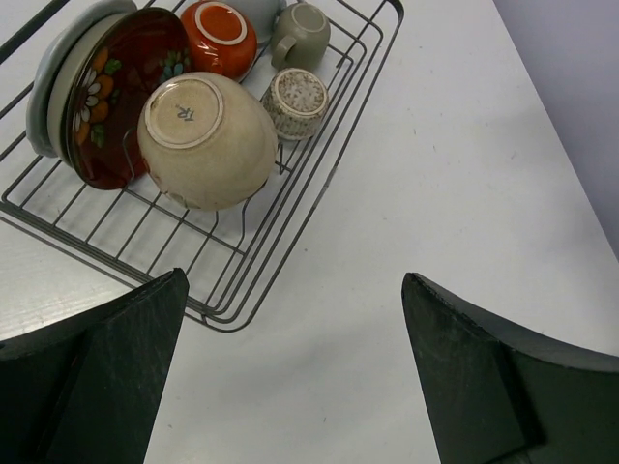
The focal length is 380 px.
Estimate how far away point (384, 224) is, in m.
0.470
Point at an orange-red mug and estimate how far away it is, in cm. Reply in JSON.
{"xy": [221, 37], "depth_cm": 36.8}
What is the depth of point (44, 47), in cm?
39.1
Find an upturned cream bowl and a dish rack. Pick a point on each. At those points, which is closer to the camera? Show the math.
Upturned cream bowl: pixel (209, 139), depth ~ 27.5 cm
Dish rack: pixel (274, 248), depth ~ 41.4 cm
Comparison: 27.5 < 41.4
Closer to the camera: upturned cream bowl
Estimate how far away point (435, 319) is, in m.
0.111
